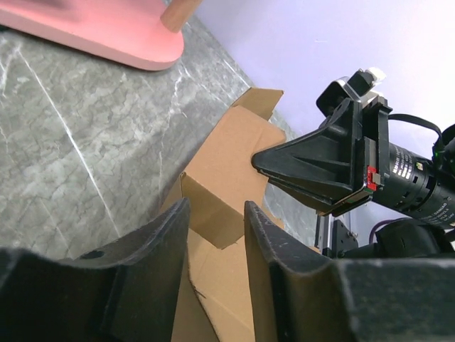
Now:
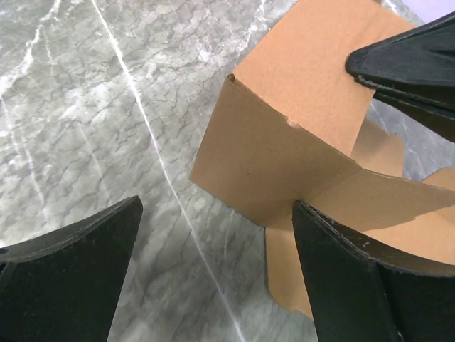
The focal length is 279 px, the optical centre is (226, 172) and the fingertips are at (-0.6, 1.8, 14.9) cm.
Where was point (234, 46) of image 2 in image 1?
[160, 127]
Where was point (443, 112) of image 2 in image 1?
[303, 191]
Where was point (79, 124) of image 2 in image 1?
[40, 200]
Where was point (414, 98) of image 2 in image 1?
[289, 184]
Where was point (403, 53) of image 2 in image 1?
[281, 157]
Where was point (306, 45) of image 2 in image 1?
[226, 150]
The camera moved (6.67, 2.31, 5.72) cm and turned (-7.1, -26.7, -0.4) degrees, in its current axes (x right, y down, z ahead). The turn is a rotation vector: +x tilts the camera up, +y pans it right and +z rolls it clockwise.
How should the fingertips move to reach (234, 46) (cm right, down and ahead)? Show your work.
Match in image 1: (160, 127)
Lens distortion: small
Without the rotation = (160, 127) rotated by (7.1, 26.7, 0.4) degrees = (293, 90)
Disparity in x = 293 - 234 = 59 px
Pixels from centre = 293 - 226 = 67 px
Depth = (focal length · move right - pixels from centre · move ahead) / disparity = (279 · 6.67 - 67 · 5.72) / 59 = (1860.93 - 383.24) / 59 = 1477.69 / 59 = 25.0 cm
Right of the camera = (x - centre x) · depth / focal length = (234 - 226) · 25.0 / 279 = 0.7 cm
Down from the camera = (y - centre y) · depth / focal length = (46 - 172) · 25.0 / 279 = -11.3 cm
From the fingertips = (right, down, depth) - fingertips = (0.7, -11.3, 25.0) - (-0.6, 1.8, 14.9) = (1.3, -13.1, 10.1) cm
Would closing now pinch that exact spot? no
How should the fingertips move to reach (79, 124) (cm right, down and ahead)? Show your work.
Match in image 1: (40, 200)
Lens distortion: small
Without the rotation = (40, 200) rotated by (7.1, 26.7, 0.4) degrees = (192, 162)
Disparity in x = 192 - 79 = 113 px
Pixels from centre = 192 - 226 = -34 px
Depth = (focal length · move right - pixels from centre · move ahead) / disparity = (279 · 6.67 - (-34) · 5.72) / 113 = (1860.93 - (-194.48)) / 113 = 2055.41 / 113 = 18.2 cm
Right of the camera = (x - centre x) · depth / focal length = (79 - 226) · 18.2 / 279 = -9.6 cm
Down from the camera = (y - centre y) · depth / focal length = (124 - 172) · 18.2 / 279 = -3.1 cm
From the fingertips = (right, down, depth) - fingertips = (-9.6, -3.1, 18.2) - (-0.6, 1.8, 14.9) = (-9.0, -4.9, 3.3) cm
Would closing now pinch that exact spot? no
